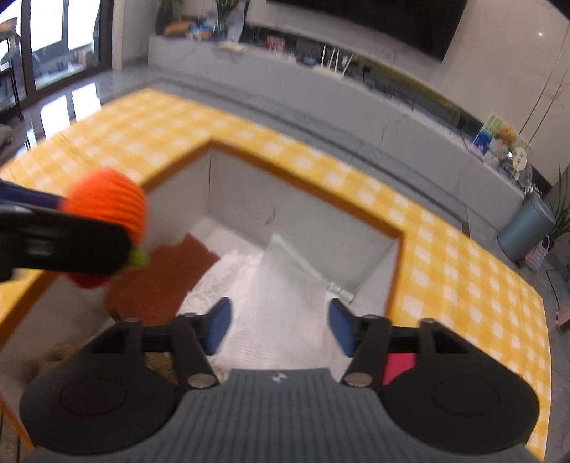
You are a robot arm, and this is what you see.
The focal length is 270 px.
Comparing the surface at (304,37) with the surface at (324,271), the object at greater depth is the surface at (304,37).
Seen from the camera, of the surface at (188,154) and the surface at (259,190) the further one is the surface at (259,190).
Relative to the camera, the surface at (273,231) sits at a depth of 29.5 cm.
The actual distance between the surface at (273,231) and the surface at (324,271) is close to 7.3 cm.
